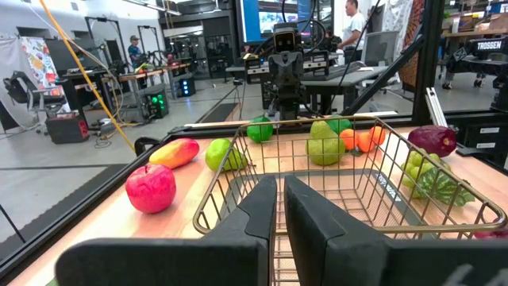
A curtain drawn sideways across the camera's view hides the red apple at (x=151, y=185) sooner than the light green fruit at (x=325, y=147). Was it drawn from the right or left?
left
With x growing to the right, is centre_x minus the red apple's x less than zero?
no
If air were blown at the basket at (x=359, y=183) from the outside inward toward the photo's middle, which way would the basket at (x=359, y=183) be pushed, left or right?
left
If I tell the robot to shift its gripper rightward in the camera frame, will that help it reach the light green fruit at (x=325, y=147)?
yes
